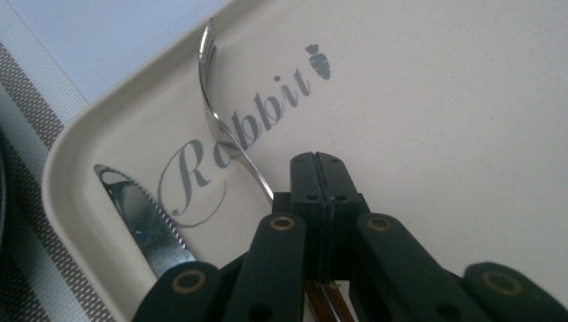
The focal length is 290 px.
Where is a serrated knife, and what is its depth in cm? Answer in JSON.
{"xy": [144, 223], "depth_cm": 11.8}
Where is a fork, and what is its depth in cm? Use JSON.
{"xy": [205, 73], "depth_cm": 13.6}
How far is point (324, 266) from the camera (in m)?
0.078
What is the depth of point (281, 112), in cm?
13.1
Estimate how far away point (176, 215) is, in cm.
11.9
